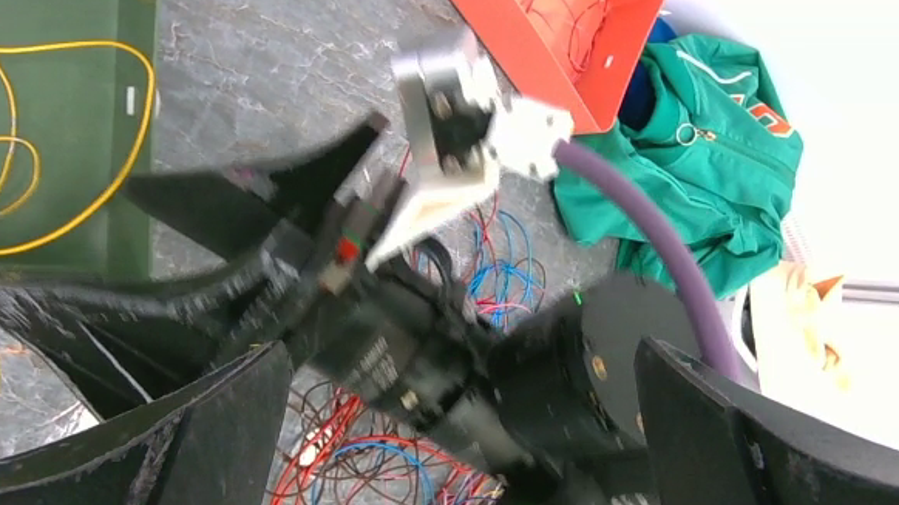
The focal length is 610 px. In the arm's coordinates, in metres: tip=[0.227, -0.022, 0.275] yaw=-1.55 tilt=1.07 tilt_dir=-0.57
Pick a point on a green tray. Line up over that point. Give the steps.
Green tray: at (79, 115)
Spot straight below the gripper: (330, 330)
Offset right in the image ≈ -0.022 m
Offset up in the image ≈ 0.096 m
Image right, in the arm's axes = (cos(yaw), sin(yaw)) = (cos(-1.55), sin(-1.55)) = (0.021, -1.000)
Image up, in the arm's axes = (-sin(yaw), cos(yaw)) = (1.000, 0.021)
Move = offset right × image right + offset up × image up = -0.022 × (0.021, -1.000) + 0.096 × (1.000, 0.021) = (0.096, 0.024) m
Target = tip + move = (0.227, -0.022) + (0.096, 0.024) = (0.323, 0.002) m
Length of the move = √(0.096² + 0.024²) = 0.099 m
Lined up to begin with (within 0.02 m)? 0.099 ≥ 0.02, so no
